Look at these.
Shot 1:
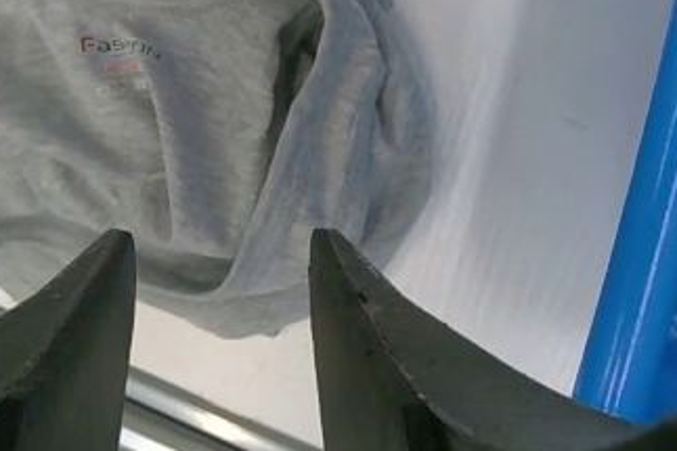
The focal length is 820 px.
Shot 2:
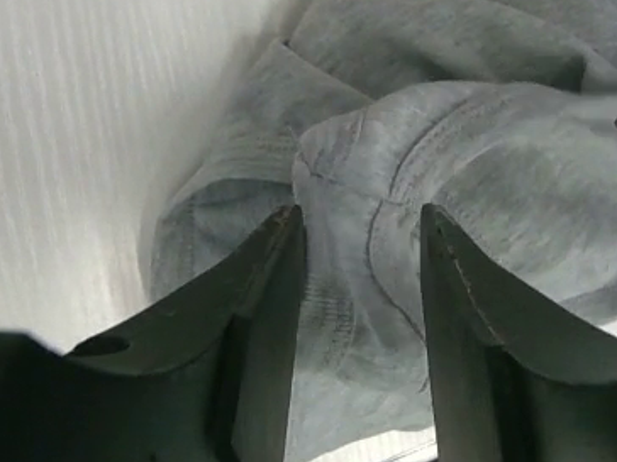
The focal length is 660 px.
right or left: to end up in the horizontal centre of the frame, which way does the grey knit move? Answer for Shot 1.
right
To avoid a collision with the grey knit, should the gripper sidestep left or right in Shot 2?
left
